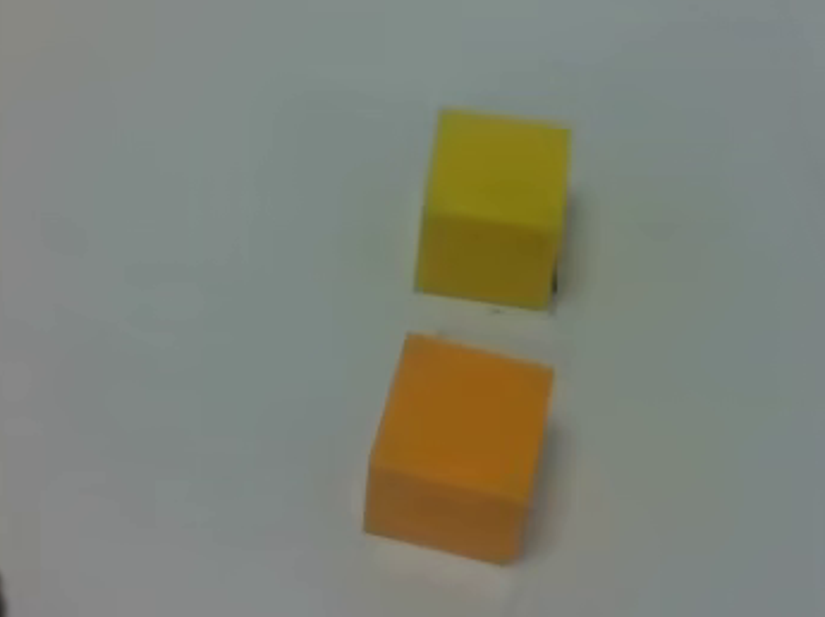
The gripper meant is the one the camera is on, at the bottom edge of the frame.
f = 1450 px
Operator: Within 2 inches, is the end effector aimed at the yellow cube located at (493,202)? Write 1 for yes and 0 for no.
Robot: 0
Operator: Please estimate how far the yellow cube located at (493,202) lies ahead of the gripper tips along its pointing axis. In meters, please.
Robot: Roughly 0.285 meters
